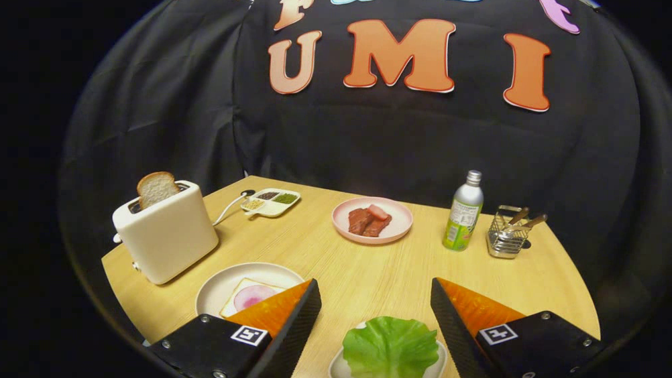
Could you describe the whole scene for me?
A light wooden table is set with food and kitchen items, including a white toaster, several plates, a divided dish, a bottle and a wire basket. A black cloth hangs behind it with colorful cut-out letters, and two dark gripper fingers with orange inner faces reach in from the bottom.

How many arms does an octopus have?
Eight

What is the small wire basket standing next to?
The wire basket is standing next to a bottle with a green label.

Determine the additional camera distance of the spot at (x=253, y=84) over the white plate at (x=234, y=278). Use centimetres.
61.3 cm.

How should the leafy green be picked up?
Gently, with a light grip to avoid tearing it.

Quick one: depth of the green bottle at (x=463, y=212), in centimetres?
35.1 cm.

